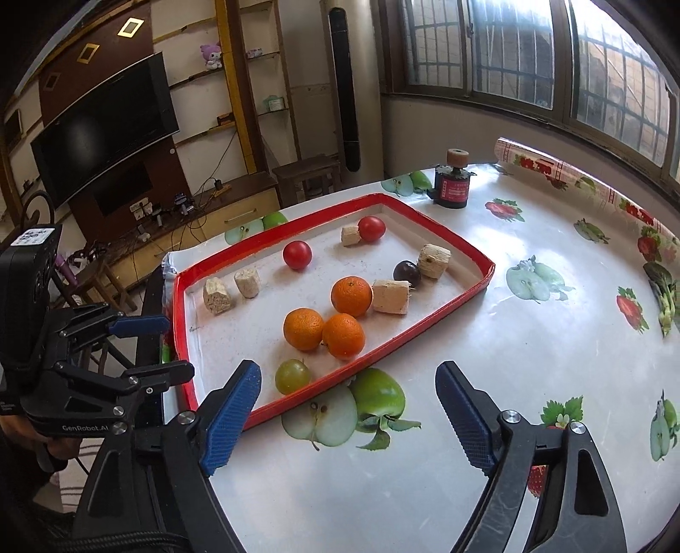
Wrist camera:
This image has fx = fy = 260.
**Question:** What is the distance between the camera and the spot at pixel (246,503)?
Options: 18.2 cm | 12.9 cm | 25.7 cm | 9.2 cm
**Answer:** 12.9 cm

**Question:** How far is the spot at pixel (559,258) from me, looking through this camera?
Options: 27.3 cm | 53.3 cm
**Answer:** 27.3 cm

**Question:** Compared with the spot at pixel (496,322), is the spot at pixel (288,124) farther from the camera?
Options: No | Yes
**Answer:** Yes

